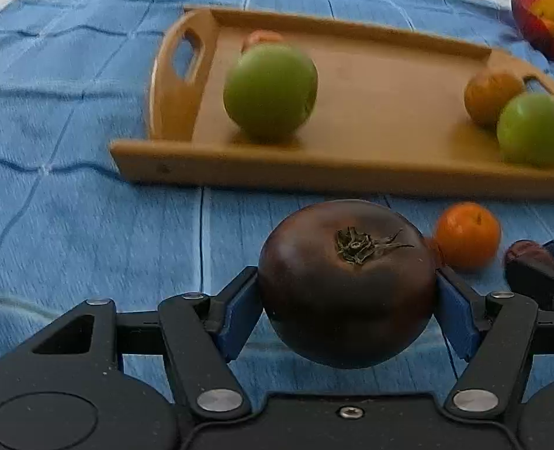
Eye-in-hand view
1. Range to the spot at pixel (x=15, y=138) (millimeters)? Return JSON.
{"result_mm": 262}
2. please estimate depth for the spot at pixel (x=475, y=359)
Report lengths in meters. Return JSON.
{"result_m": 0.07}
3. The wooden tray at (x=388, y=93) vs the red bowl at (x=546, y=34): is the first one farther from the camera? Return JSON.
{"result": false}
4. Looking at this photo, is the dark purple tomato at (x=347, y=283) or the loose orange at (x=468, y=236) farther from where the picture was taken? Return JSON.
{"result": "loose orange"}
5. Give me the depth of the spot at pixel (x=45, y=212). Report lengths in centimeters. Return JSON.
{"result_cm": 22}
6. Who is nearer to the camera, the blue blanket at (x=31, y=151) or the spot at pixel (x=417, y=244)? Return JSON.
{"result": "spot at pixel (x=417, y=244)"}
